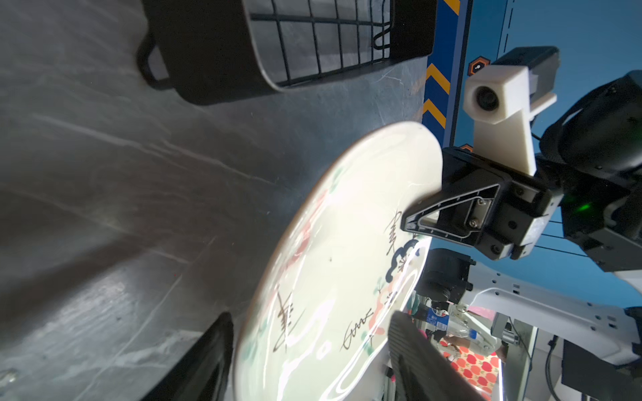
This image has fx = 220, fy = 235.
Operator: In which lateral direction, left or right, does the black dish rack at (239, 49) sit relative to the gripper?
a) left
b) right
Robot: a) left
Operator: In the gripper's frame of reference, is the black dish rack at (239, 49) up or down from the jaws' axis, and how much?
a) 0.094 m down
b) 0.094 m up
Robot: b) 0.094 m up
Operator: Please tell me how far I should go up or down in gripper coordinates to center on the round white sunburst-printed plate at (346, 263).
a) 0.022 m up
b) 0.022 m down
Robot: b) 0.022 m down
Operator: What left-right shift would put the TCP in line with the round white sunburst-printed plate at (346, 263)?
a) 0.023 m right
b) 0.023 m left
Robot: a) 0.023 m right
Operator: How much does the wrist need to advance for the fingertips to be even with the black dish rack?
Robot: 0.008 m
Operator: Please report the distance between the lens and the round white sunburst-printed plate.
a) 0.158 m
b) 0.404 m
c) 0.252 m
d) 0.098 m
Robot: a) 0.158 m
